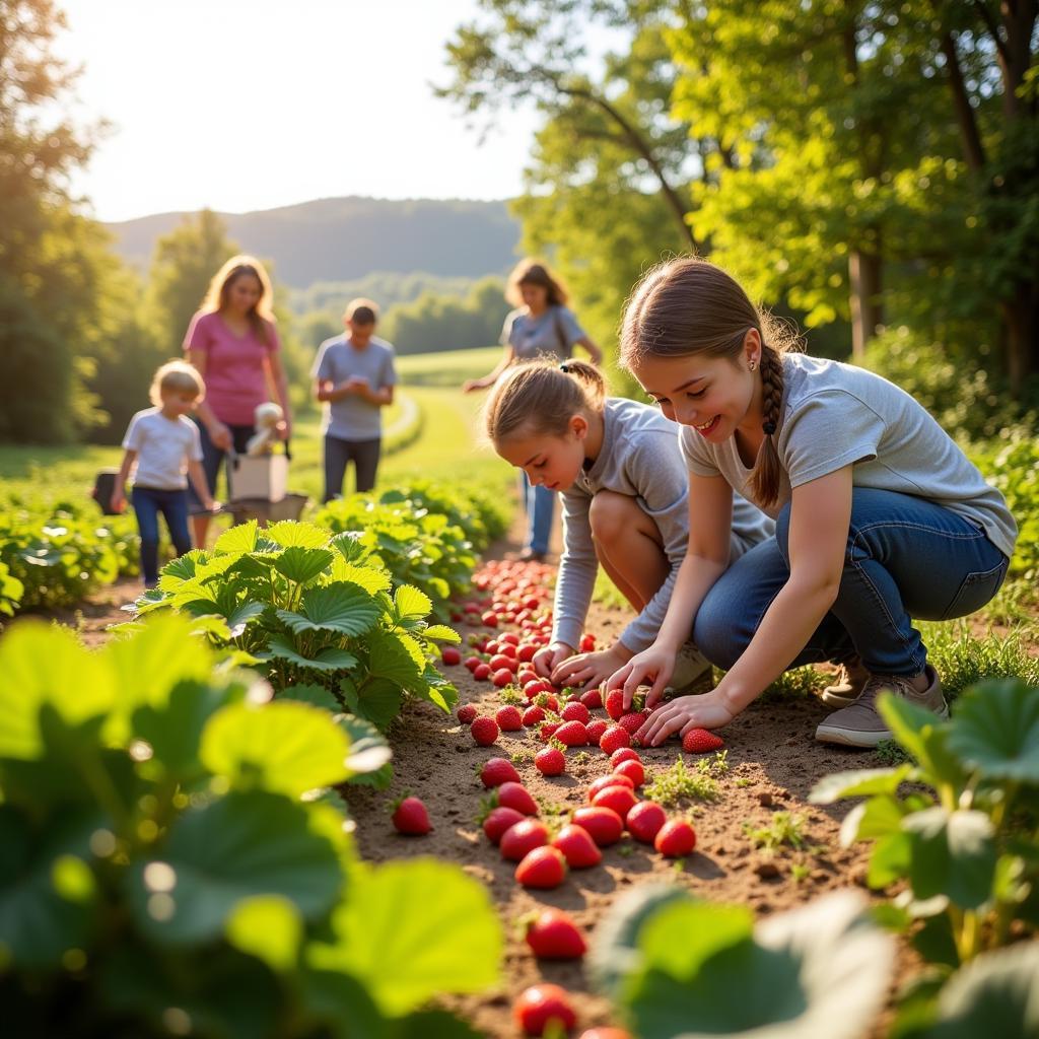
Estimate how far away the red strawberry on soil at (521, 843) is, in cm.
210.2
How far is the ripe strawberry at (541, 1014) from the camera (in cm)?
142.9
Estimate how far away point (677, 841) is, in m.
2.102
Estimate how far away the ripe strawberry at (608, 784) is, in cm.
242.8
